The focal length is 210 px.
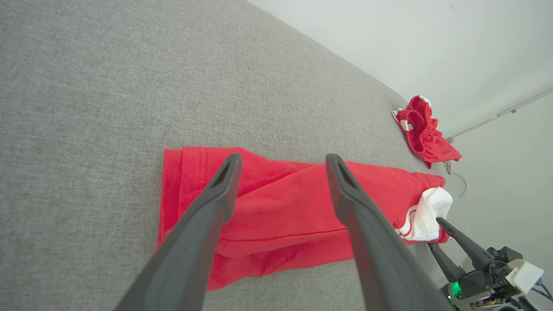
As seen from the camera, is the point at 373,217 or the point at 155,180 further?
the point at 155,180

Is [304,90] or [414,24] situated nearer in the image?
[304,90]

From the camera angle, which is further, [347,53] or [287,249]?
[347,53]

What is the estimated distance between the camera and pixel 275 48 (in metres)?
0.309

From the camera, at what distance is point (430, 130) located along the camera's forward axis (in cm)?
43.0

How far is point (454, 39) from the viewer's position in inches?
25.23

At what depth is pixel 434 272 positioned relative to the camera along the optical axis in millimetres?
345

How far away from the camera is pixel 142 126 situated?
0.160 metres

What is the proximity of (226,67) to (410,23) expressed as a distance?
2.043 feet

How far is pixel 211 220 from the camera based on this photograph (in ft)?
0.232

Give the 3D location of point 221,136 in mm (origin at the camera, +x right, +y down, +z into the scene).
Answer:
(-50, -12, 194)

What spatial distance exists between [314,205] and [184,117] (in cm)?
14.0

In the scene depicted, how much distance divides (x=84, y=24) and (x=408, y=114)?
525 millimetres

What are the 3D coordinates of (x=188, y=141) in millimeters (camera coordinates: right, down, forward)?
(-73, -6, 175)

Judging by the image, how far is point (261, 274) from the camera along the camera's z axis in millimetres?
169

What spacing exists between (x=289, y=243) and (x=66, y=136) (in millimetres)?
174

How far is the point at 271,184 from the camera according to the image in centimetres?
17.3

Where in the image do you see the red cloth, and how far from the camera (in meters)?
(281, 207), 0.167 meters
